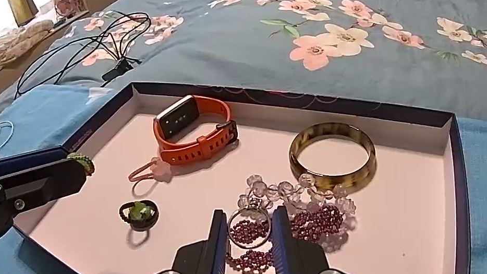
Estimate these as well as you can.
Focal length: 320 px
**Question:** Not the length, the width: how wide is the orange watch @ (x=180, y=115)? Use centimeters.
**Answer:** 6.7 cm

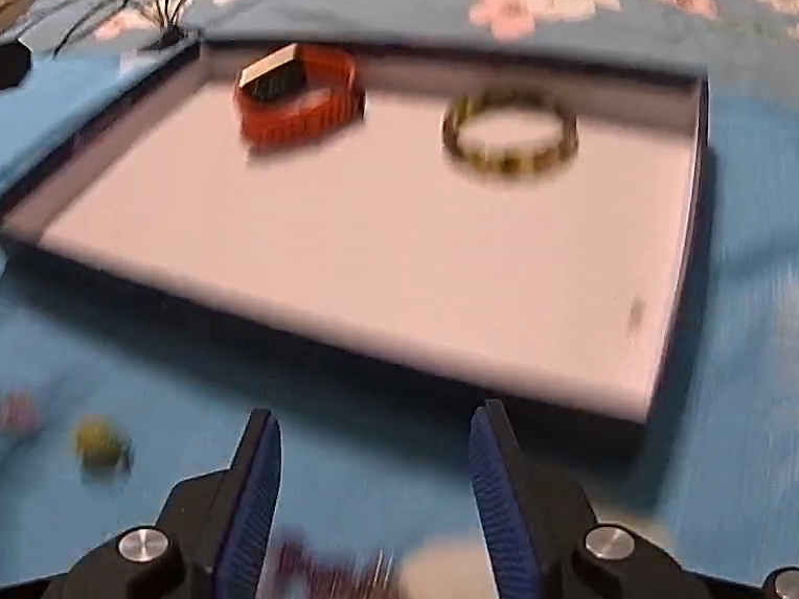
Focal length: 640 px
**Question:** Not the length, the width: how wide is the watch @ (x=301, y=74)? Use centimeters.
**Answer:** 6.6 cm

